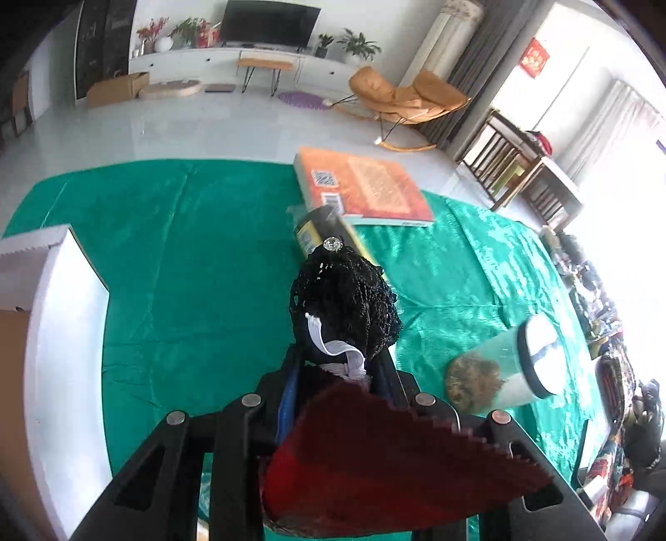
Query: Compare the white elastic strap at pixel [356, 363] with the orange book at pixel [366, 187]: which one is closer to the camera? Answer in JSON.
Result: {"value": "white elastic strap"}
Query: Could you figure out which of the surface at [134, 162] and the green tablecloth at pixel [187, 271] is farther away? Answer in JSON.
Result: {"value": "surface at [134, 162]"}
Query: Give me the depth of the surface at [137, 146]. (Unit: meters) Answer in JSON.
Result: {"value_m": 1.057}
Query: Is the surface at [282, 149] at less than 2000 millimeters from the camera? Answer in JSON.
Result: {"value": true}
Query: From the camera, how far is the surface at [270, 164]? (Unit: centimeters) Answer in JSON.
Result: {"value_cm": 37.5}
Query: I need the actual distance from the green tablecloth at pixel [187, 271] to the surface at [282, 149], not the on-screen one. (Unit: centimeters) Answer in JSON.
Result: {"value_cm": 142.1}
